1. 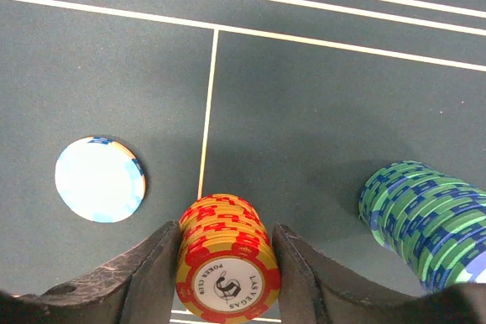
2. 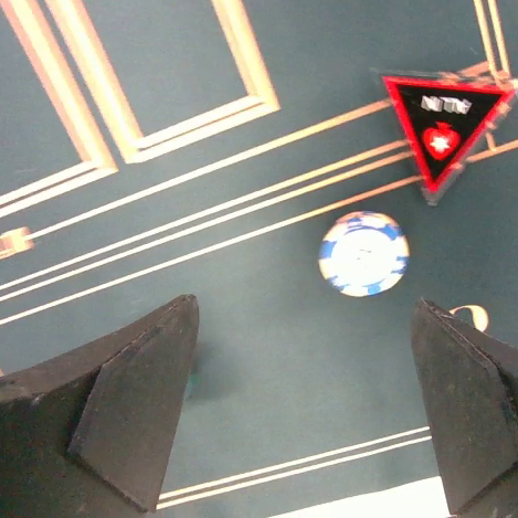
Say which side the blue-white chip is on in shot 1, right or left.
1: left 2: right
1: left

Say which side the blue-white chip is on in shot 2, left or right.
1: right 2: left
1: right

